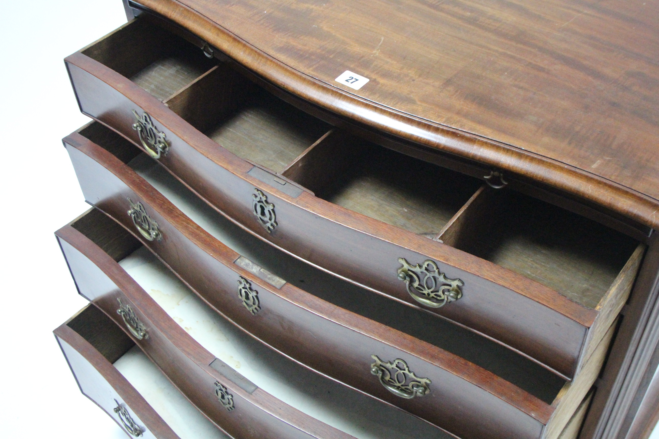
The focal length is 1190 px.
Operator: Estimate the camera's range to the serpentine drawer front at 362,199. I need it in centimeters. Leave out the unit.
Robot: 170
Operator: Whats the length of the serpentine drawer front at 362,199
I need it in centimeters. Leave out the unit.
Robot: 82
